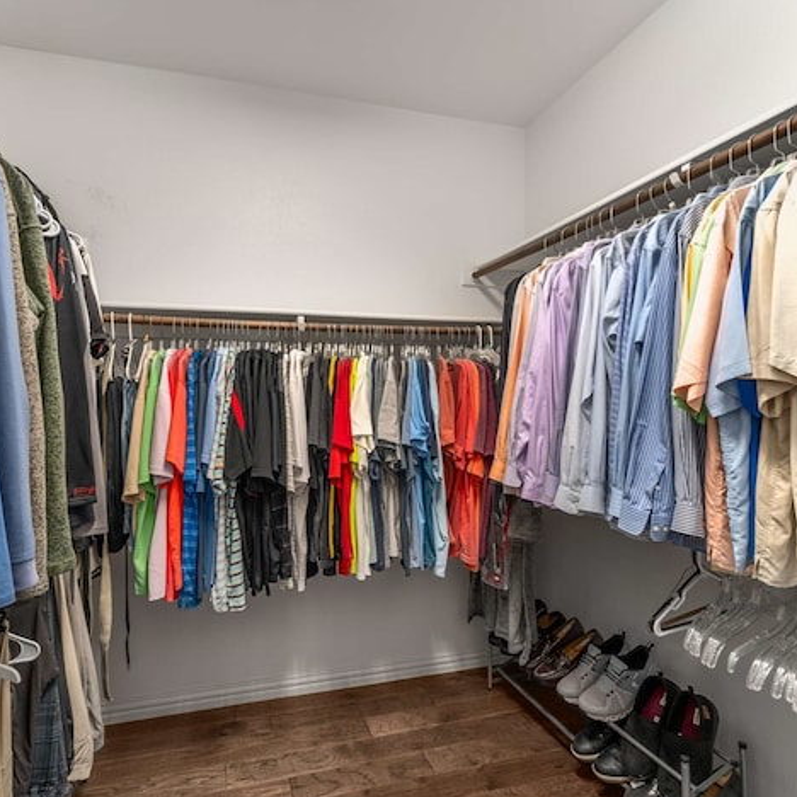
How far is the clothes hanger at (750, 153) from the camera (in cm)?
114.1
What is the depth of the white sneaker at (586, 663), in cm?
171.1
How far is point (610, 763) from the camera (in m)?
1.510
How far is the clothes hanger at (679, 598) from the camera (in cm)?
124.7
